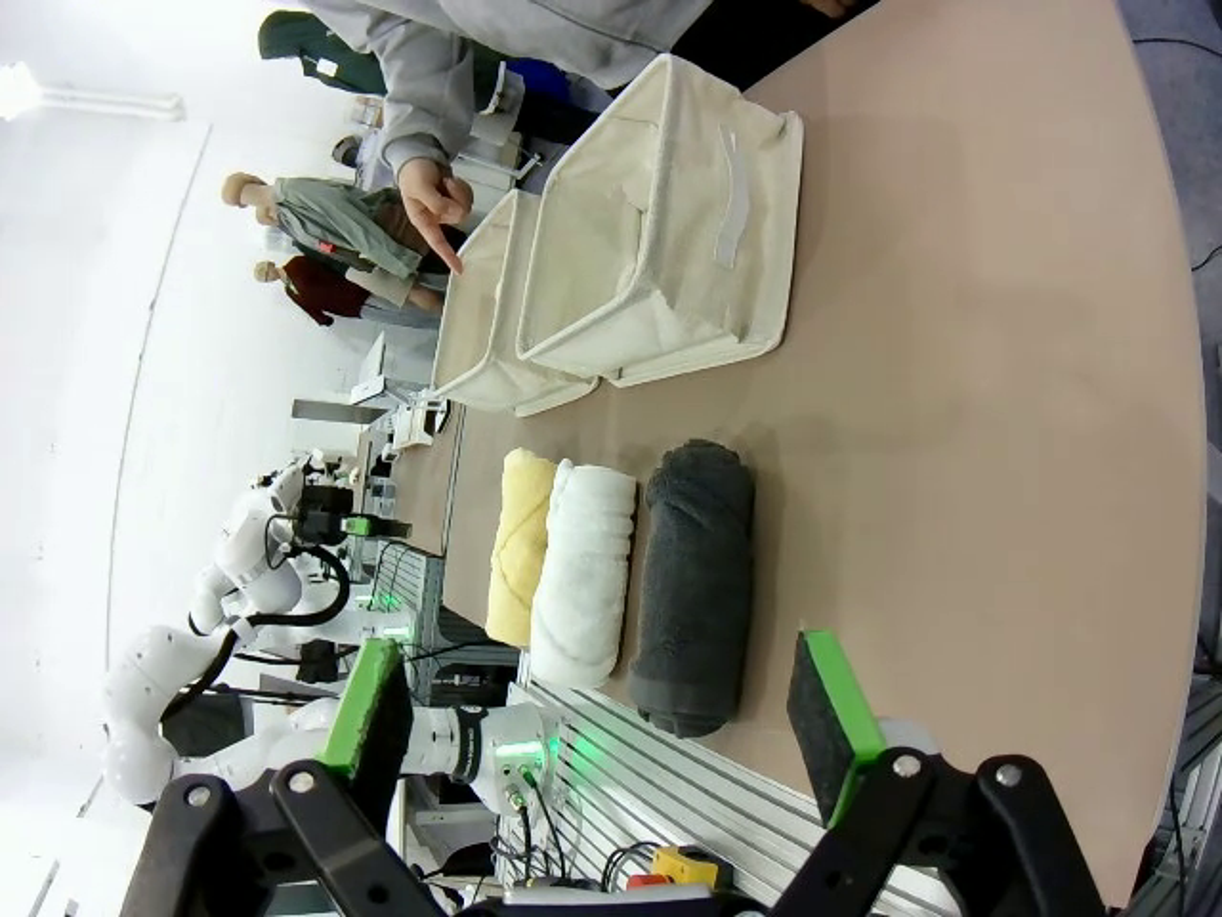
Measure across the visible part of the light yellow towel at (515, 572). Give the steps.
Physical span: about 22.0 cm
Edge pixels: (506, 643), (532, 453)
Span in pixels = sqrt((532 - 506)^2 + (643 - 453)^2) = 192 px
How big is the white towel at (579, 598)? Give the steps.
Physical span: about 20.7 cm
Edge pixels: (567, 686), (598, 467)
Span in pixels = sqrt((598 - 567)^2 + (686 - 467)^2) = 221 px
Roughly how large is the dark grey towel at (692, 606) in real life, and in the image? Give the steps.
Physical span: about 21.5 cm
Edge pixels: (681, 736), (708, 441)
Span in pixels = sqrt((708 - 681)^2 + (736 - 441)^2) = 296 px
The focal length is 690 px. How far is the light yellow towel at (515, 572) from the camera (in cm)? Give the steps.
Depth = focal length * physical span / span in pixels = 690 * 22.0 / 192 = 79.1 cm
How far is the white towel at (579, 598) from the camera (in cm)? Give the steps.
Depth = focal length * physical span / span in pixels = 690 * 20.7 / 221 = 64.6 cm
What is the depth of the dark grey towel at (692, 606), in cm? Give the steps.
Depth = focal length * physical span / span in pixels = 690 * 21.5 / 296 = 50.1 cm
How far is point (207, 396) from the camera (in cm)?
448.5
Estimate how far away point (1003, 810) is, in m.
0.082
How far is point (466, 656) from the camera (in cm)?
220.7
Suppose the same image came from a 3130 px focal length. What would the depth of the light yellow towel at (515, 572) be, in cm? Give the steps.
Depth = focal length * physical span / span in pixels = 3130 * 22.0 / 192 = 358.6 cm
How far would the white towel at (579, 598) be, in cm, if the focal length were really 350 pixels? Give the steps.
Depth = focal length * physical span / span in pixels = 350 * 20.7 / 221 = 32.8 cm
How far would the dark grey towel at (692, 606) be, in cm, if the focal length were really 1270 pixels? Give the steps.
Depth = focal length * physical span / span in pixels = 1270 * 21.5 / 296 = 92.2 cm
